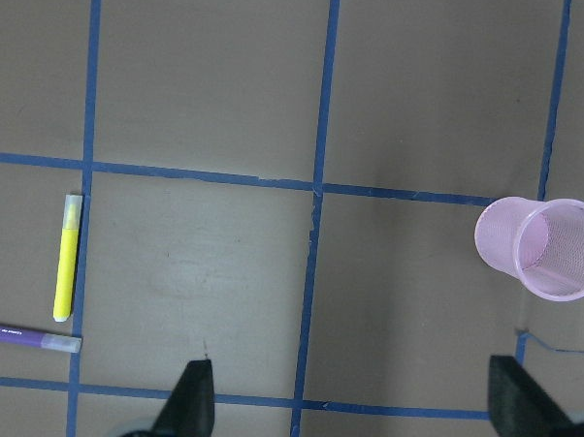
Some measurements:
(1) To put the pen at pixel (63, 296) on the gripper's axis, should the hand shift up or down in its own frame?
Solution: Down.
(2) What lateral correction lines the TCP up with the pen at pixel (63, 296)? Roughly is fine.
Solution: 11in to the left.
